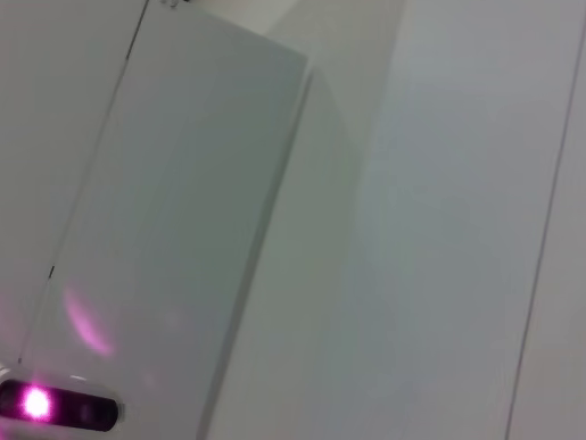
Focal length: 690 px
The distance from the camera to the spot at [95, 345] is four feet.
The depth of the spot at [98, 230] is four feet.
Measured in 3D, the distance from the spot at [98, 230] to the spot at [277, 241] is one foot.
